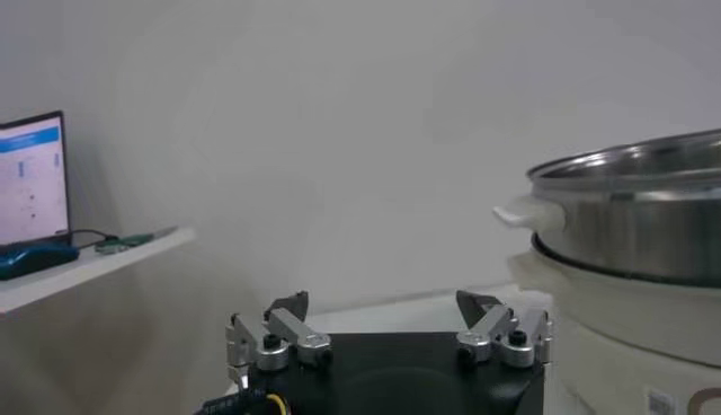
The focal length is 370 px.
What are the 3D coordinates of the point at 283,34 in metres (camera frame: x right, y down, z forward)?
(-0.141, -0.308, 0.644)

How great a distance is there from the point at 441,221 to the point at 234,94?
438 mm

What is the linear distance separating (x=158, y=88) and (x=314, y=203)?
367 millimetres

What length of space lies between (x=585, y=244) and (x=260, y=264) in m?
0.573

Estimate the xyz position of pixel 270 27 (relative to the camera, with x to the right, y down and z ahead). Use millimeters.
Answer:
(-163, -321, 645)

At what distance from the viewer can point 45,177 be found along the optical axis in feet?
2.169

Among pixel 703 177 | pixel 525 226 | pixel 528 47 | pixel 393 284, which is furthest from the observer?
pixel 393 284

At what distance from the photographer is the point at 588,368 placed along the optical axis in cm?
31.4

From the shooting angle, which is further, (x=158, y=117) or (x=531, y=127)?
(x=158, y=117)

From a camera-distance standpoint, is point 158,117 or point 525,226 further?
point 158,117

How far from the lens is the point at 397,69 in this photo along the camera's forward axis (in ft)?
2.054

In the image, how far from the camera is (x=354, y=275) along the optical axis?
695 millimetres

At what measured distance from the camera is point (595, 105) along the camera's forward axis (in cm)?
59.3

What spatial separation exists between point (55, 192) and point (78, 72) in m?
0.239

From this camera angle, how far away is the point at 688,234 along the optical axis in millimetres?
228

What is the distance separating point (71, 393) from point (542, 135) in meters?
1.115

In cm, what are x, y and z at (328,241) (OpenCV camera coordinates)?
(-6.7, 5.7, 69.2)

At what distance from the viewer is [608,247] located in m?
0.271

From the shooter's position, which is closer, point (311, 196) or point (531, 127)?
point (531, 127)

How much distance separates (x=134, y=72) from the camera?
69.2 centimetres

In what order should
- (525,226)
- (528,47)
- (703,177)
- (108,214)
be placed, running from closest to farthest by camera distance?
(703,177) → (525,226) → (528,47) → (108,214)

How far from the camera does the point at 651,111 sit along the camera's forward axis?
58.4cm

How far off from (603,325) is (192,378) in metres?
0.782
